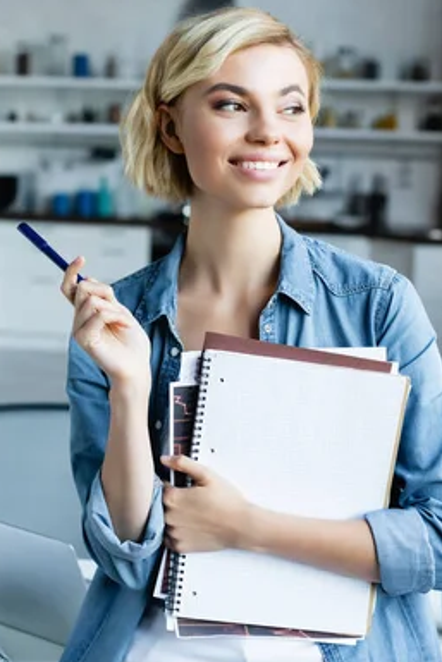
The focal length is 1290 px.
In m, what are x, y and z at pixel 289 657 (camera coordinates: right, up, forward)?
(0.07, -0.32, 1.25)

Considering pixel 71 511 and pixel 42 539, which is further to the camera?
pixel 71 511

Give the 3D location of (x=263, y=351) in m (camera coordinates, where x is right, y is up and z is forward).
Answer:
(0.04, -0.02, 1.25)

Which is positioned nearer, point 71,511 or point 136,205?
point 71,511

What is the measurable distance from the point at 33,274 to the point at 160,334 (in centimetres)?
724

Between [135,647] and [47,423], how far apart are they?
3.33ft

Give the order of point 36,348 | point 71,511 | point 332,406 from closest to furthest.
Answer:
point 332,406, point 71,511, point 36,348

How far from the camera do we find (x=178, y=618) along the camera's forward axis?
125cm

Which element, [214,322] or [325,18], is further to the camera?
[325,18]

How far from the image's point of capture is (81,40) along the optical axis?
9.08m

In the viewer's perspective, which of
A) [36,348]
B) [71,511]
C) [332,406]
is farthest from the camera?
[36,348]

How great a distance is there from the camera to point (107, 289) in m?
1.23

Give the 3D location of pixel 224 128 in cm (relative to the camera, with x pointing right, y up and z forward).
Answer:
(0, 21, 132)

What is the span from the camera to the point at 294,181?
139cm

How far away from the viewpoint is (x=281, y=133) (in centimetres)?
132

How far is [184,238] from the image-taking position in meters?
1.45

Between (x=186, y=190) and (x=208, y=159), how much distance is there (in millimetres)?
173

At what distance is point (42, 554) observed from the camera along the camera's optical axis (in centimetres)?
144

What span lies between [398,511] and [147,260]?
7119mm

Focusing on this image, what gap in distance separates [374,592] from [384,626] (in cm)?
5

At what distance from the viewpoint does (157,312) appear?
4.50 feet

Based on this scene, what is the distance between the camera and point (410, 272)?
25.9 feet

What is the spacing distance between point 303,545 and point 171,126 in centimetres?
49
